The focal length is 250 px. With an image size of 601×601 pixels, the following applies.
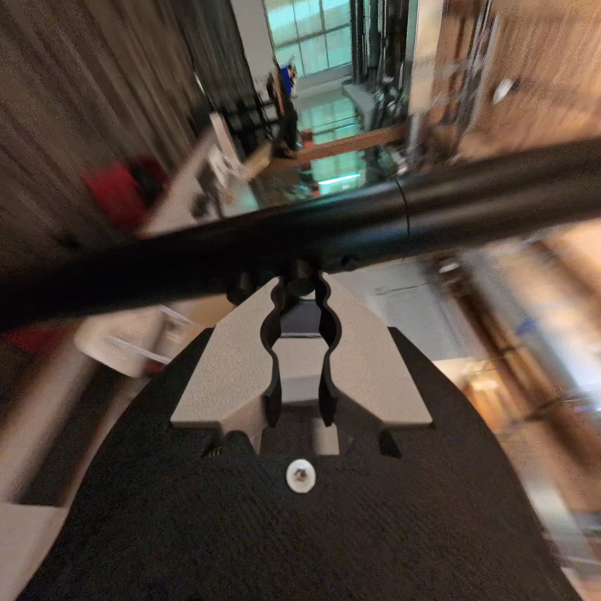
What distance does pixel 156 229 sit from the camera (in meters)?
0.836

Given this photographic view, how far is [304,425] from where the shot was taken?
141.0 centimetres

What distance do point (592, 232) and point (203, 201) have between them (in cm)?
267.5

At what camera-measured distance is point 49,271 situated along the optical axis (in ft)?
0.550

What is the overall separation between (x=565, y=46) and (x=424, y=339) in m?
3.142

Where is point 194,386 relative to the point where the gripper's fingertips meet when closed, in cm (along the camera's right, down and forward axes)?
(-3.0, 3.9, -8.1)

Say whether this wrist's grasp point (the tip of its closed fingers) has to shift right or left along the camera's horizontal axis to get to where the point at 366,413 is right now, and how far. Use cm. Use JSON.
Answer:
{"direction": "right", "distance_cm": 1.7}

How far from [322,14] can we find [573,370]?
7.059 meters

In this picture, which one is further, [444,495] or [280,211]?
[280,211]

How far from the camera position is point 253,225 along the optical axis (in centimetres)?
14.8

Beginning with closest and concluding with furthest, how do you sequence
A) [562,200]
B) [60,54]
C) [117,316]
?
[562,200] < [117,316] < [60,54]

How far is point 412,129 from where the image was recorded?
3.495 meters

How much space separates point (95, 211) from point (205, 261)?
5.859 feet

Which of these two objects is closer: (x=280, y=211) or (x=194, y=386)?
(x=194, y=386)

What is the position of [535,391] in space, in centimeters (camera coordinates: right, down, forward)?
(238.5, 91.9, 255.7)

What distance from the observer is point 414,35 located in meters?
2.809

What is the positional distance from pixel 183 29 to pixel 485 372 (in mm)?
5724

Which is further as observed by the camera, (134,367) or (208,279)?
(134,367)

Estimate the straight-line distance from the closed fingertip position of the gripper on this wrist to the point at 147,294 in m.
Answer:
0.099

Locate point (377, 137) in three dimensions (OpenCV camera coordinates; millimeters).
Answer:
(1210, -2560, 3954)

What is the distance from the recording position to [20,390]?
1.463 feet

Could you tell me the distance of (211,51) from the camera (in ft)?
13.265

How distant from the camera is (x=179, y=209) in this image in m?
1.013

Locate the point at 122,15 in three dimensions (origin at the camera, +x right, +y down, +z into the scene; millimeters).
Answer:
(-1411, -2258, 2000)

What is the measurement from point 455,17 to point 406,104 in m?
0.983

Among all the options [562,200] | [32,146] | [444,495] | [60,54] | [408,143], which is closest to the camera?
[444,495]

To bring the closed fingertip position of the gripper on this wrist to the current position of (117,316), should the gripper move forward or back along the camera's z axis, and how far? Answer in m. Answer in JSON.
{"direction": "forward", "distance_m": 0.467}
